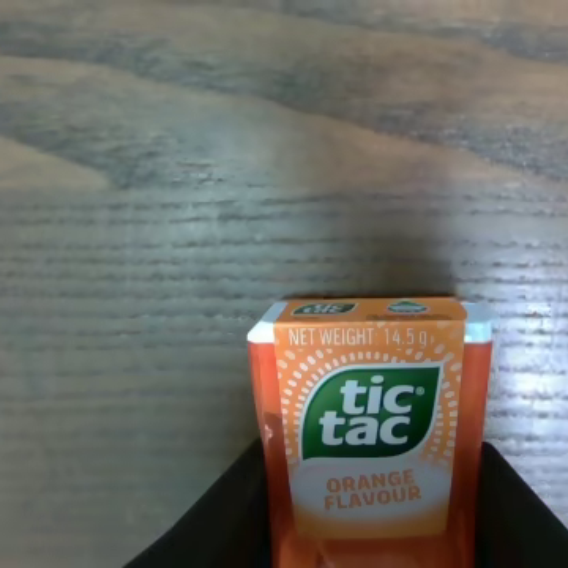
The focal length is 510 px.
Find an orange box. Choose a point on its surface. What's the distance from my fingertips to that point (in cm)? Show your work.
Where the fingertips would meet: pixel (364, 474), depth ~ 9.6 cm
Orange box: pixel (371, 363), depth ~ 7.5 cm
Ahead = object depth - fingertip depth = 7.5 - 9.6 = -2.1 cm
Right of the fingertips ~ 0.1 cm
Down from the fingertips ~ -2.4 cm
Straight-line distance = sqrt(ahead**2 + right**2 + down**2) = sqrt((-2.1)**2 + 0.1**2 + (-2.4)**2) = 3.2 cm
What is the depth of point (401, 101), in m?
0.091
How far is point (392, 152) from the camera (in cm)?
9.2
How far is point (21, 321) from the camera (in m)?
0.096
